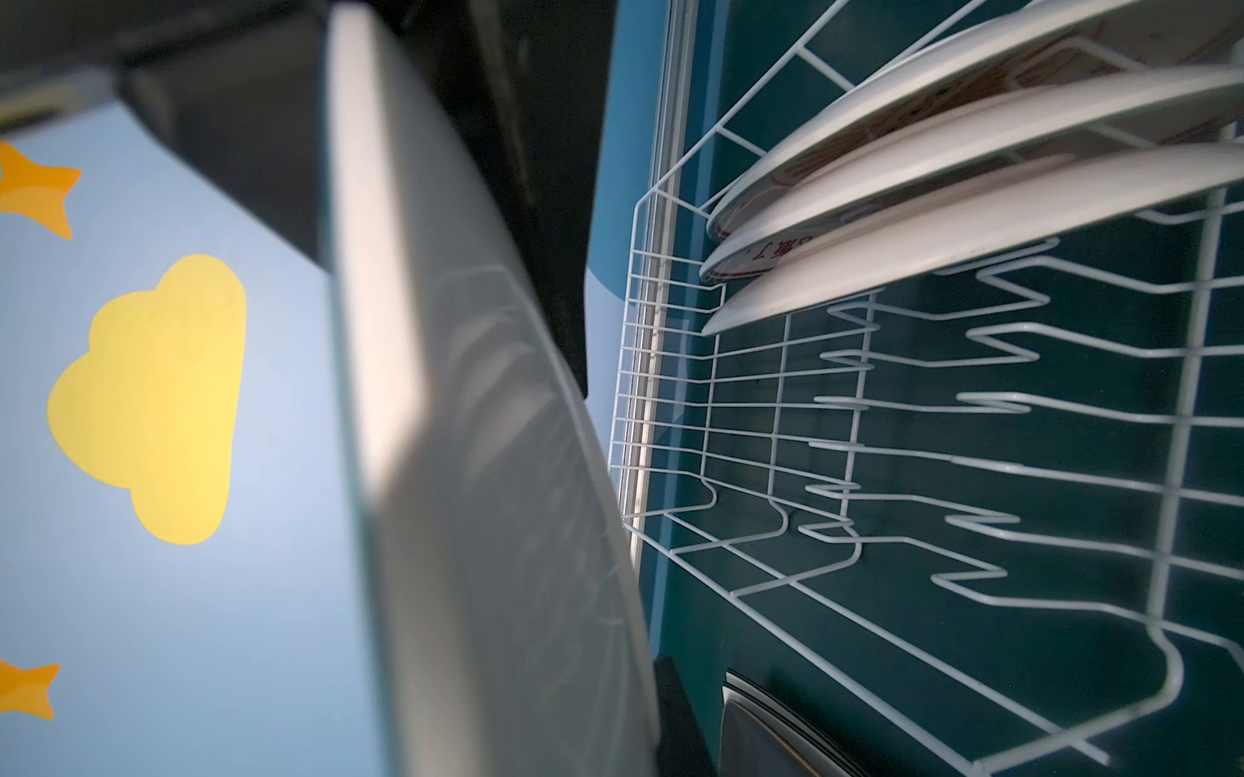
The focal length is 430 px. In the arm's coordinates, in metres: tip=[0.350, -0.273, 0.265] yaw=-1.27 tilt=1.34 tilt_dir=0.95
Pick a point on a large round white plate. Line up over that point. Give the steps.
Large round white plate: pixel (1004, 208)
Where the gripper would land: (1172, 659)
Error right in the image: about 0.061 m (as if seen from straight overhead; perspective puts the point's pixel left of the landing spot)
Error up in the image: about 0.103 m
Image right, in the arm's axes = (cos(yaw), sin(yaw)) = (cos(-1.27), sin(-1.27)) = (0.296, -0.955)
Image up, in the arm's axes = (-sin(yaw), cos(yaw)) = (0.955, 0.296)
Move = error right * image right + error up * image up = 0.061 * (0.296, -0.955) + 0.103 * (0.955, 0.296) = (0.116, -0.028) m
Goal = tip + move = (0.350, -0.273) + (0.116, -0.028) = (0.466, -0.301) m
Length of the move = sqrt(0.116^2 + (-0.028)^2) = 0.119 m
Lined up before the move (within 0.02 m)? 0.119 >= 0.02, so no
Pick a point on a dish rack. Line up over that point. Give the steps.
Dish rack: pixel (978, 529)
Where the gripper would land: (1172, 659)
Error right in the image: about -0.053 m
Error up in the image: about 0.060 m
Image right, in the arm's axes = (cos(yaw), sin(yaw)) = (cos(-1.27), sin(-1.27)) = (0.296, -0.955)
Image up, in the arm's axes = (-sin(yaw), cos(yaw)) = (0.955, 0.296)
Move = error right * image right + error up * image up = -0.053 * (0.296, -0.955) + 0.060 * (0.955, 0.296) = (0.042, 0.068) m
Goal = tip + move = (0.350, -0.273) + (0.042, 0.068) = (0.392, -0.205) m
Length of the move = sqrt(0.042^2 + 0.068^2) = 0.080 m
Lined up before the move (within 0.02 m)? 0.080 >= 0.02, so no
